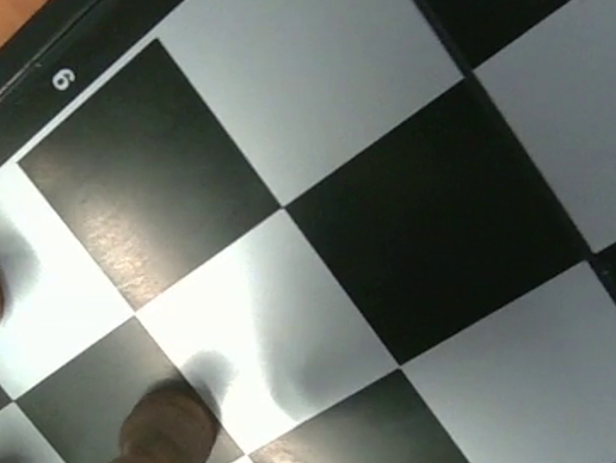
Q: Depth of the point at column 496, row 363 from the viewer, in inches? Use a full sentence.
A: The distance from the camera to the point at column 496, row 363 is 4.1 in.
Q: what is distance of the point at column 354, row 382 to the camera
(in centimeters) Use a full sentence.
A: Seen from the camera, the point at column 354, row 382 lies at a depth of 10.9 cm.
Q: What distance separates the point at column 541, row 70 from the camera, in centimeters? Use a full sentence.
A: The z-distance from the camera to the point at column 541, row 70 is 9.5 cm.
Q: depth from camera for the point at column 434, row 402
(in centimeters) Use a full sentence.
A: The camera is separated from the point at column 434, row 402 by 10.8 cm.
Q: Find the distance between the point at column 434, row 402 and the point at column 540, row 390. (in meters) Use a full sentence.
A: In the real scene, the point at column 434, row 402 and the point at column 540, row 390 are separated by 0.016 m, point to point.
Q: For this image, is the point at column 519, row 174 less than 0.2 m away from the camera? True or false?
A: true
